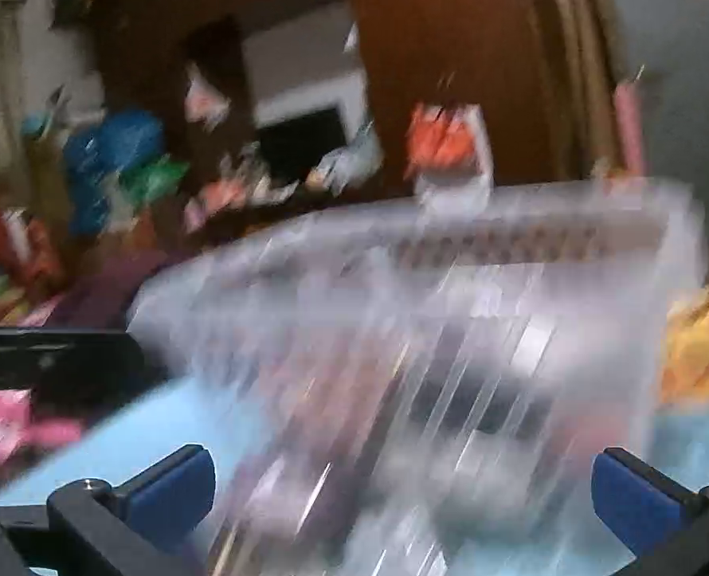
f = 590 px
How far away does point (231,380) sit from the point where this was shot? Measure in cm. Roughly is fine.

31 cm

Relative to the camera, is point (255,463) nearer than point (399,189)? Answer yes or no.

Yes

Which has the larger distance to the camera, point (274,96) or point (464,48)?

Point (274,96)

Tell me the distance from the viewpoint to point (444,229). Measure in cm. Roughly is fine.

40 cm

depth of point (162,448)
Measure in cm. Roughly is fine.

42 cm

